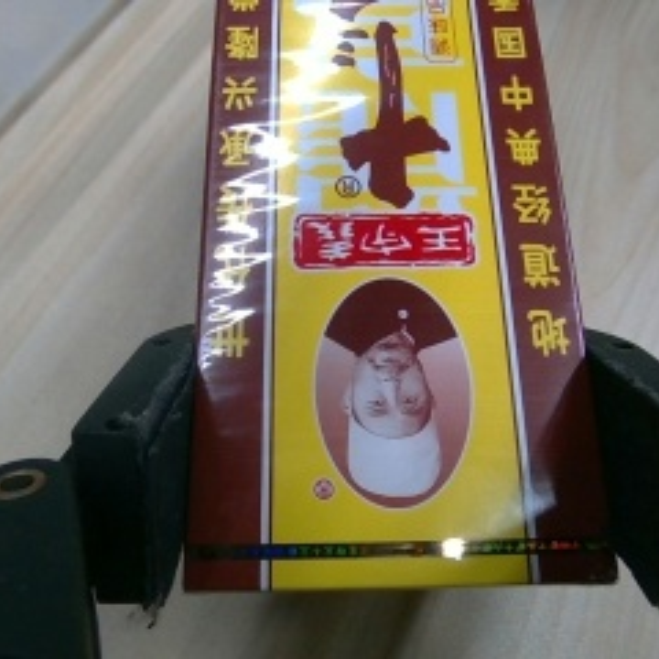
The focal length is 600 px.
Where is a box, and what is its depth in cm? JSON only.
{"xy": [394, 451], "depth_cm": 7.4}
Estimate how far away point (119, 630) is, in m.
0.117
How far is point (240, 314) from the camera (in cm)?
7.9
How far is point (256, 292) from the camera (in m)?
0.080
